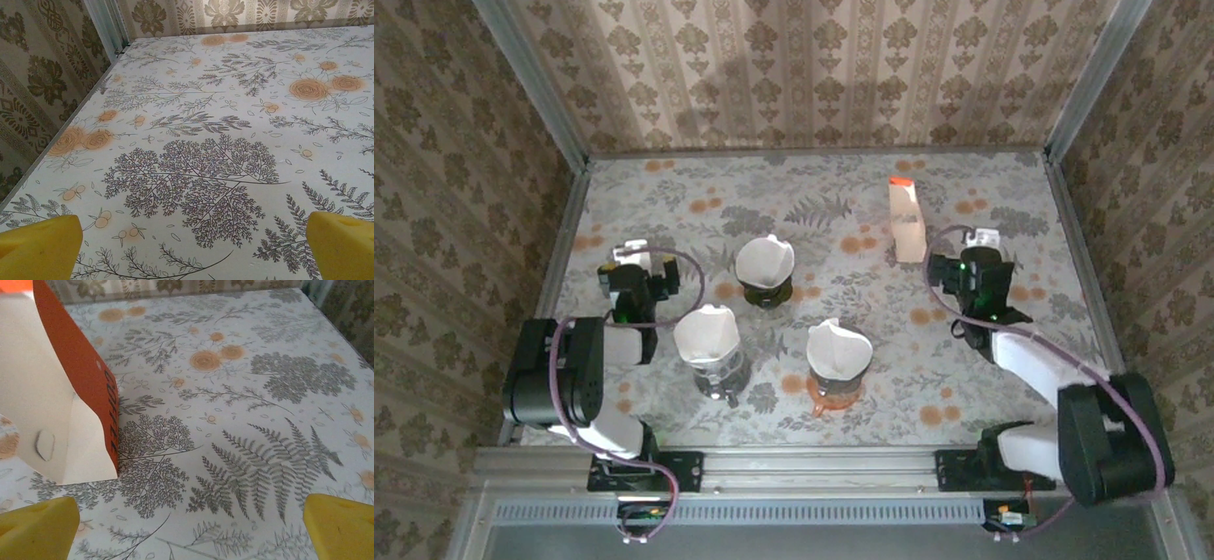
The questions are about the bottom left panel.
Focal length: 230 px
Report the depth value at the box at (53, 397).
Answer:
0.227 meters
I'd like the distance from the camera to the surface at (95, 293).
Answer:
0.410 meters
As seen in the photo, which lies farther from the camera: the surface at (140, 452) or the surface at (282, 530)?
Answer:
The surface at (140, 452)
